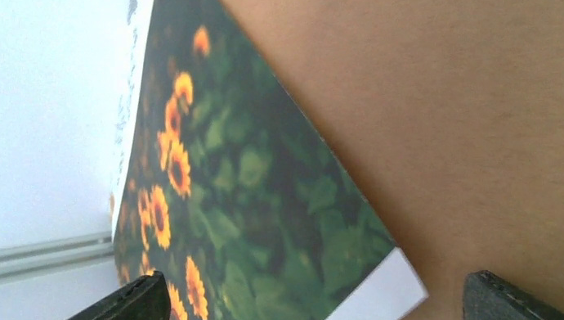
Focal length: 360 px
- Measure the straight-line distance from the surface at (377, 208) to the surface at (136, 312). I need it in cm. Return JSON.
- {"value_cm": 8}
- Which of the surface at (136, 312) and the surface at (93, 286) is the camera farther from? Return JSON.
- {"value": "surface at (93, 286)"}
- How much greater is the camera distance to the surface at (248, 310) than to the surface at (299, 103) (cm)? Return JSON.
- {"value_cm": 4}
